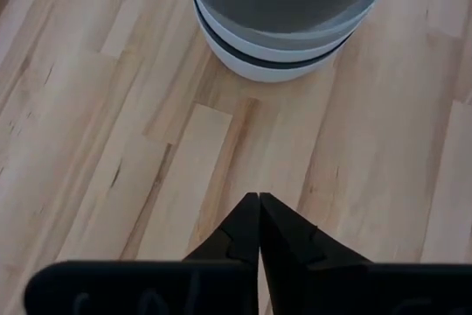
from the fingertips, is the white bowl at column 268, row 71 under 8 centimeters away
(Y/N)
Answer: N
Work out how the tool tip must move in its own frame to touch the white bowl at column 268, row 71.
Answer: right 1.8 centimeters, up 4.4 centimeters, forward 17.0 centimeters
